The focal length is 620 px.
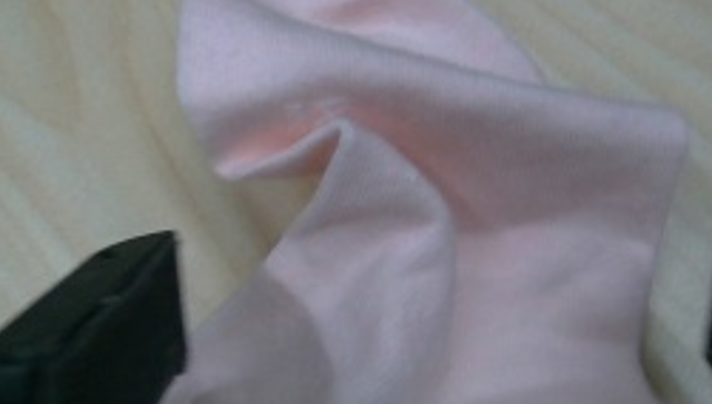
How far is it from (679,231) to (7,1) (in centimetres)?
15.8

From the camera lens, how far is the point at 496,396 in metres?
0.092

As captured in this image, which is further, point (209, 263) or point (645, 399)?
point (209, 263)

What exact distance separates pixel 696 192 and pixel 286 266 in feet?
0.266

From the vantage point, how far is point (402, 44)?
0.369 feet

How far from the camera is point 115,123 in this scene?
13.7 centimetres

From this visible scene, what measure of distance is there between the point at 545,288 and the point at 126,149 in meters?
0.091

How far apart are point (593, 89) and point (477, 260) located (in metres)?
0.051

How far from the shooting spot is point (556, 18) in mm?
133

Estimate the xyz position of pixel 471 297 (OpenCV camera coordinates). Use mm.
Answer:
(19, 16, 100)

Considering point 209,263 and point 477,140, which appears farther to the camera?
point 209,263

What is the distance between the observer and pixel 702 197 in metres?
0.117

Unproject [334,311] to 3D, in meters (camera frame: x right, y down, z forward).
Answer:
(-0.003, 0.017, 0.096)

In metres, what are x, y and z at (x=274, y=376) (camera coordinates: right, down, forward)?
(-0.012, 0.027, 0.096)

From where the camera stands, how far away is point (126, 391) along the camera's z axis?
0.073 metres

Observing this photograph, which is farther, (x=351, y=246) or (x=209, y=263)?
(x=209, y=263)

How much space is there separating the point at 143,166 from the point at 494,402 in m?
0.086

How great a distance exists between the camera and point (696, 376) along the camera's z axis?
107 mm

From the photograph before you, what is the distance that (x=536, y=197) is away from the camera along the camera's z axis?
0.318 feet

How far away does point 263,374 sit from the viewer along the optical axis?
96 millimetres

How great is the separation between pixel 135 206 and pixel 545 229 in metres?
0.082
